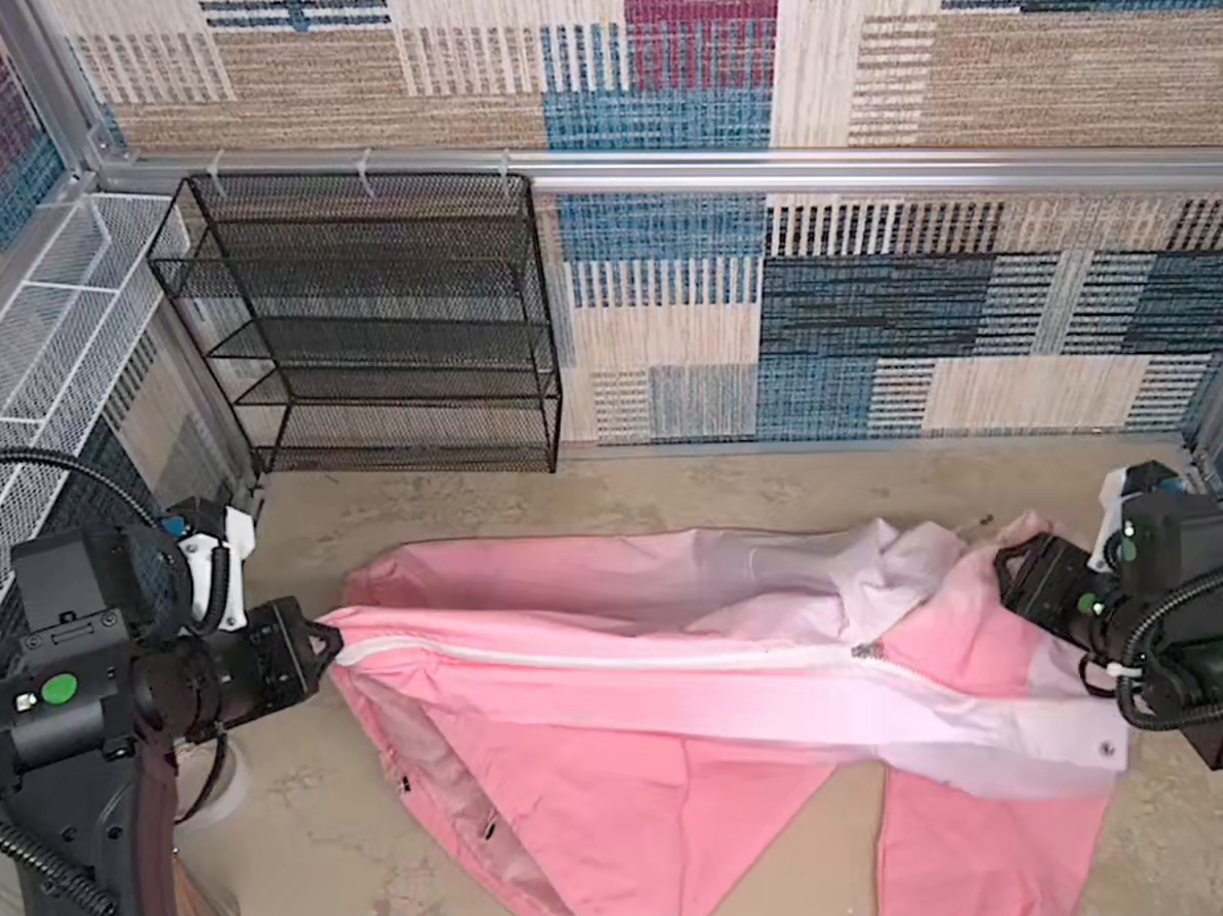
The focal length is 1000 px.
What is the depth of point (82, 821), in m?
0.443
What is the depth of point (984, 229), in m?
1.047
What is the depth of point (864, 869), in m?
0.892
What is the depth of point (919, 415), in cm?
124.0
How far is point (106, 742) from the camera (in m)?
0.461
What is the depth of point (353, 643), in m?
0.743
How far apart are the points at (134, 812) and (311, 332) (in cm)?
77.6
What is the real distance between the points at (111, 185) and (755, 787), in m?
0.828
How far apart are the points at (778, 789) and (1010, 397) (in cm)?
58.4
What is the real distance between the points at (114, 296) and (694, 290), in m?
0.557
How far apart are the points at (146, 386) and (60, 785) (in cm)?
72.5
